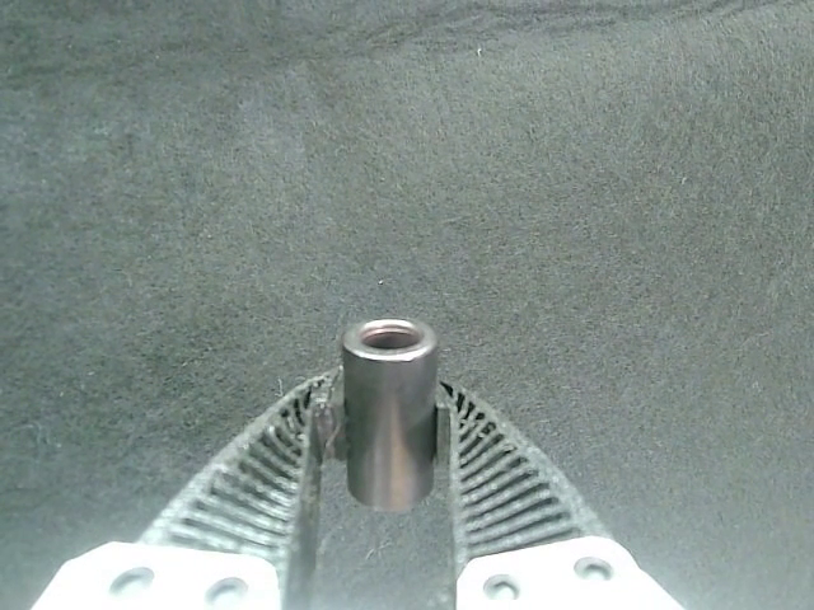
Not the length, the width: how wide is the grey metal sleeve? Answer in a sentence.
The breadth of the grey metal sleeve is about 0.019 m.

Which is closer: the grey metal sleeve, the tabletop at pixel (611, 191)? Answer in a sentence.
Of the two, the grey metal sleeve and the tabletop, the one nearest the camera is the grey metal sleeve.

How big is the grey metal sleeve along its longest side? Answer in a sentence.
Physically, the grey metal sleeve is about 0.041 m in length.

